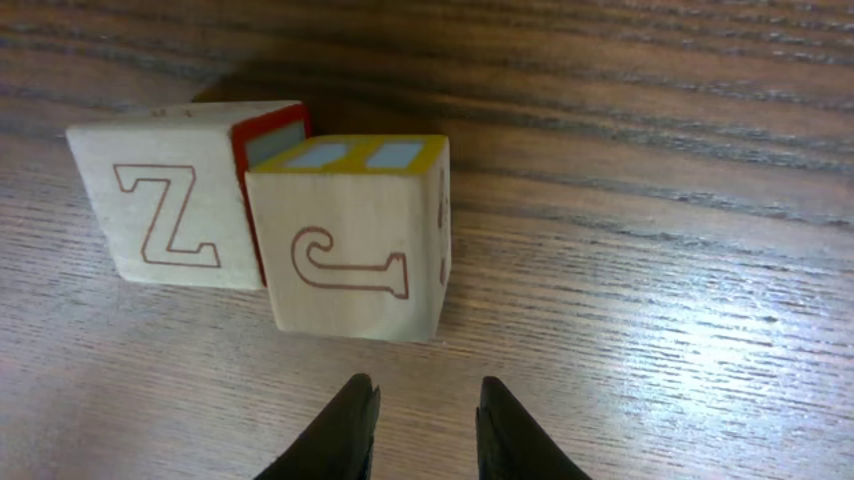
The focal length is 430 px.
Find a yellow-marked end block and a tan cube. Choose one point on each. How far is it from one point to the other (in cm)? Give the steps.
Yellow-marked end block: at (334, 154), depth ≈ 7.8 cm
Tan cube: at (351, 194), depth ≈ 6.6 cm
Difference in the image plane ≈ 1.0 cm
Depth difference = 7.8 - 6.6 = 1.2 cm
Total distance = √(difference in the image plane² + depth difference²) = √(1.0² + 1.2²) = 1.6 cm
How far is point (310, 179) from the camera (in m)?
0.066
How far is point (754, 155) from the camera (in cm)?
8.2
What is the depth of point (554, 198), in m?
0.092
